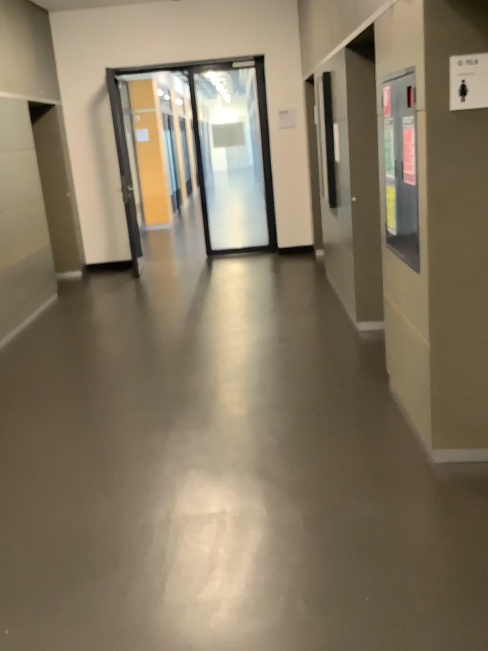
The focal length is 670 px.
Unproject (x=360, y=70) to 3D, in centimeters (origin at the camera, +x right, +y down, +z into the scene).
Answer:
(81, -177, 459)

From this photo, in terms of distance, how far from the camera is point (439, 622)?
2201mm

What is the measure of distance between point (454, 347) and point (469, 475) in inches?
22.6

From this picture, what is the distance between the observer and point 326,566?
99.0 inches

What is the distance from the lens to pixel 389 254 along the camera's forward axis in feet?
12.0

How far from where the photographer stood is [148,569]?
8.47 ft

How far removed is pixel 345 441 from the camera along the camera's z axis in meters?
3.45

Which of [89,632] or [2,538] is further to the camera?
[2,538]

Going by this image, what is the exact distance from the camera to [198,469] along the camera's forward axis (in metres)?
3.30

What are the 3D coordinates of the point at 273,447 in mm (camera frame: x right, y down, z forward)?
(150, 619, 3453)

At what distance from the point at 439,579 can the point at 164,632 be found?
0.96m

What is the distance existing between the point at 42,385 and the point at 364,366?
217cm

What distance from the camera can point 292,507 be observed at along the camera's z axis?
9.58ft

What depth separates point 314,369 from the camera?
4.48m

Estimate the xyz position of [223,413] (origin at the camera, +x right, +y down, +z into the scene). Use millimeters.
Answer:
(-118, 506, 3911)

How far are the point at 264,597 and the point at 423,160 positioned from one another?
1.81m

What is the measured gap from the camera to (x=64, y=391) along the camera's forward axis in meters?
4.45

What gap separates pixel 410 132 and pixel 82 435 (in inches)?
92.7

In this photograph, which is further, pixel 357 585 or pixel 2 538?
pixel 2 538

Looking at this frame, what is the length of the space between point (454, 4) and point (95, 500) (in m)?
2.60
